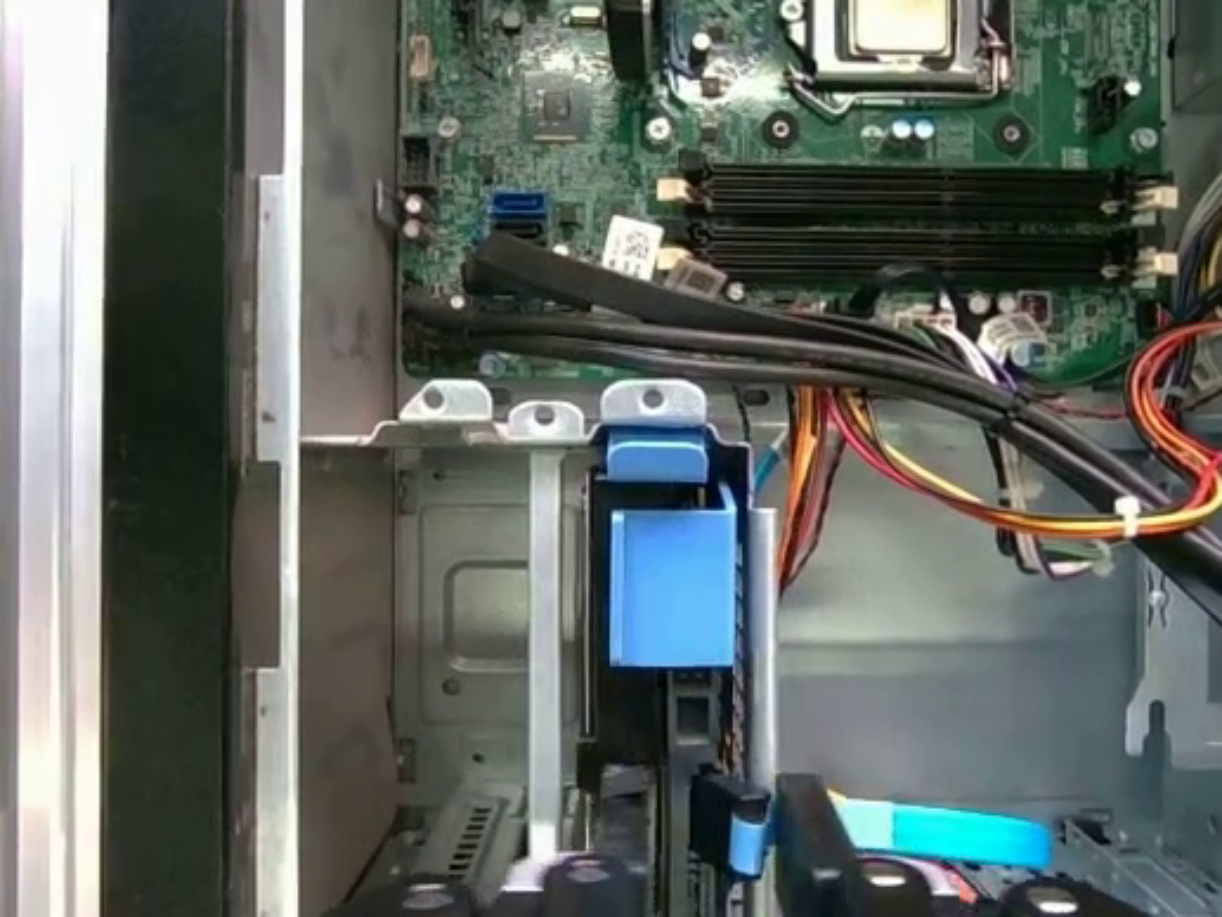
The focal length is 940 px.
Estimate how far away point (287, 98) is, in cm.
14.5
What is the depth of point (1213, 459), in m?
0.23
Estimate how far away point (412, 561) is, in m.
0.30
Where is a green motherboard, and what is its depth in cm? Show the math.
Pixel: (511, 98)
Edge pixels: (403, 79), (1161, 79)
Apparent span = 1161 − 403 = 758 px
True span ≈ 24.5 cm
Depth = focal length × true span / apparent span = 940 × 24.5 / 758 = 30.4 cm
